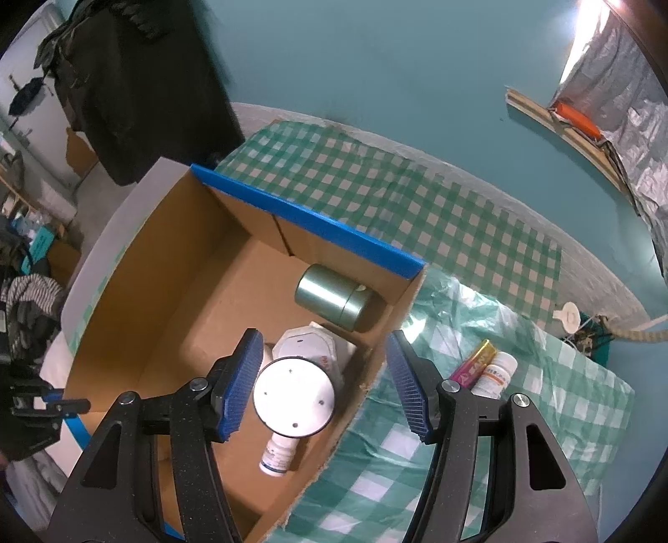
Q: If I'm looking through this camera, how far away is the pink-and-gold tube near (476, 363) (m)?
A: about 0.21m
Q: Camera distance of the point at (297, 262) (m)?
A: about 0.28m
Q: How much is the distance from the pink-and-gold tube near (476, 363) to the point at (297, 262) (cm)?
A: about 22cm
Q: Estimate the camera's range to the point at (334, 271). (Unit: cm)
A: about 23cm
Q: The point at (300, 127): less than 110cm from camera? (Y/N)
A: Y
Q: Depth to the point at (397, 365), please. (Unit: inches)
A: about 4in
